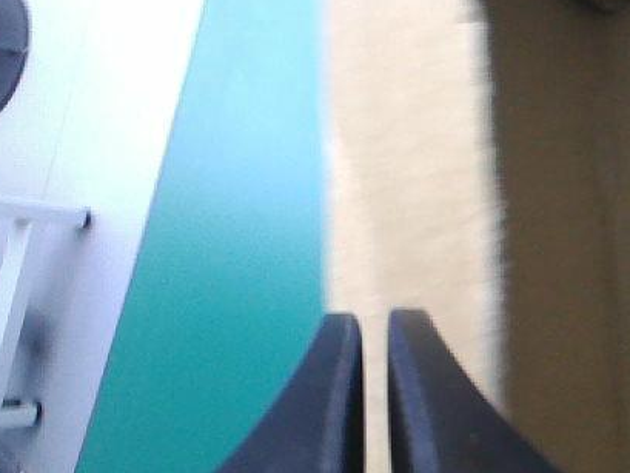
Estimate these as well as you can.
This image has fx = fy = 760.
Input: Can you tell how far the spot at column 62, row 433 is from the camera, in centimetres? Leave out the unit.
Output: 189.6
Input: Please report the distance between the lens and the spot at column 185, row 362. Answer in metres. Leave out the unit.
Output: 0.582
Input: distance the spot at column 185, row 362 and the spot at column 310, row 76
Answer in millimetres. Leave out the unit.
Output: 231
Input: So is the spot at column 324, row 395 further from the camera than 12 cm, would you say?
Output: no
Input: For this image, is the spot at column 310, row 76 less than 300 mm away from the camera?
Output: no
